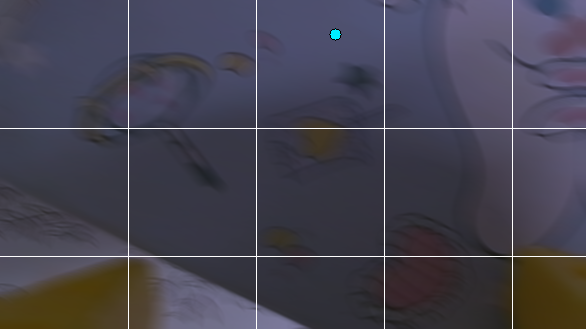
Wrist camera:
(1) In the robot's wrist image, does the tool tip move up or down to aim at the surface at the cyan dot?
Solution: Up.
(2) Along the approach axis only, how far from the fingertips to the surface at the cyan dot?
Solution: 2.1 cm.
